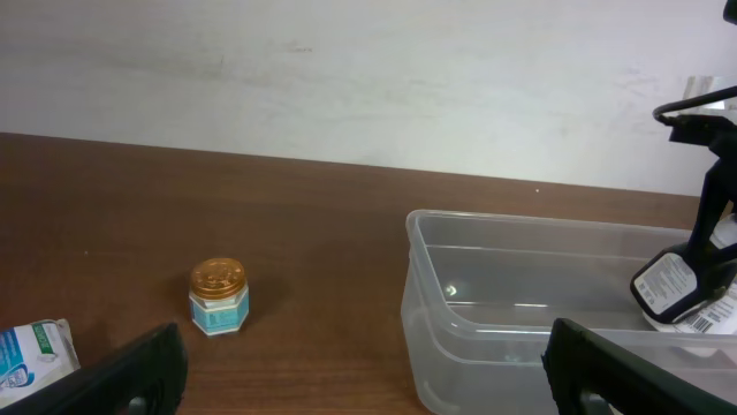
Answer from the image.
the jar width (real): 4.2 cm
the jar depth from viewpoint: 27.6 cm
